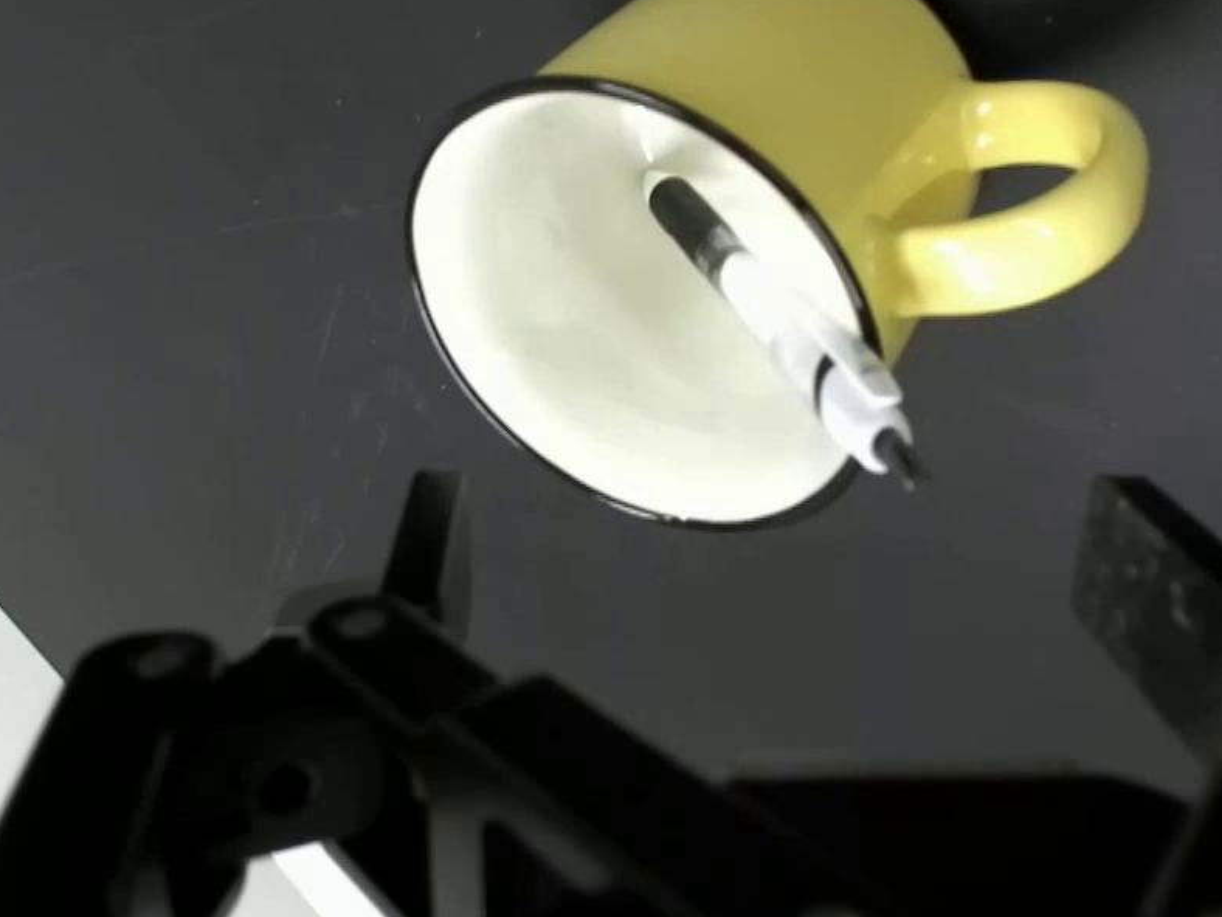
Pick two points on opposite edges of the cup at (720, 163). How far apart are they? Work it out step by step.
Physical size ≈ 7.7 cm
Endpoints: (601, 23), (889, 361)
Apparent size = √((889 - 601)² + (361 - 23)²) = 444 px
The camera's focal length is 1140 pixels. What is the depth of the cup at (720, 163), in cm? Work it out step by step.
Depth = focal length · physical size / apparent size = 1140 · 7.7 / 444 = 19.8 cm
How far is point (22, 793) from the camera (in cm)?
9.1
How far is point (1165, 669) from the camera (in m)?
0.138
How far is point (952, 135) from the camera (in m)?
0.207
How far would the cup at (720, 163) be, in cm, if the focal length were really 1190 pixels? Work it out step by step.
Depth = focal length · physical size / apparent size = 1190 · 7.7 / 444 = 20.6 cm
